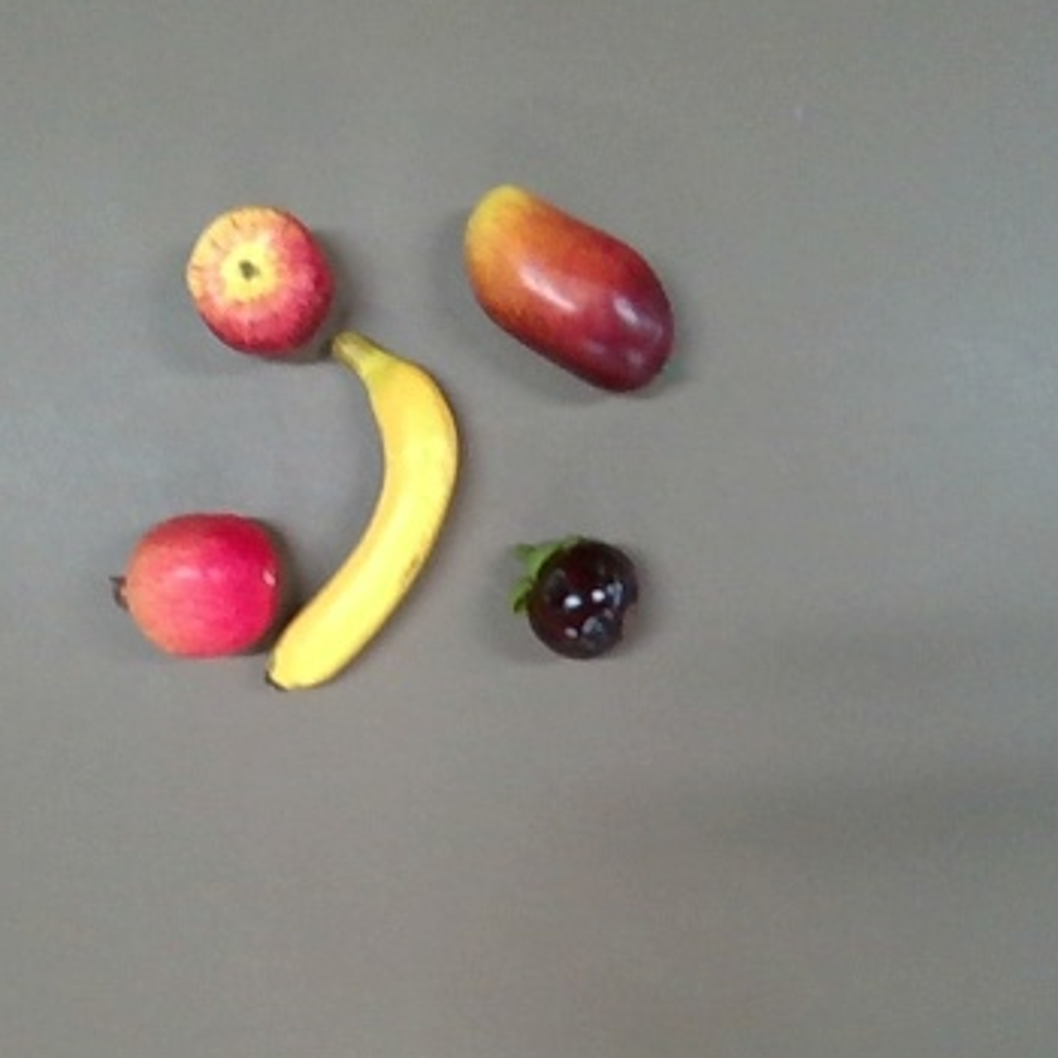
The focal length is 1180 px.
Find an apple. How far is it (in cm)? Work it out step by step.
Pixel: (261, 282)
Edges: (194, 247), (326, 313)
Apparent size = √((326 - 194)² + (313 - 247)²) = 148 px
Physical size ≈ 7.1 cm
Distance = focal length · physical size / apparent size = 1180 · 7.1 / 148 = 56.6 cm
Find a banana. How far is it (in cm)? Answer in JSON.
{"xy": [385, 509], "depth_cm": 60.8}
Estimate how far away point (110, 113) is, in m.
0.622
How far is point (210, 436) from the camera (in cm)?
64.3
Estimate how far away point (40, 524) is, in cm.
65.9
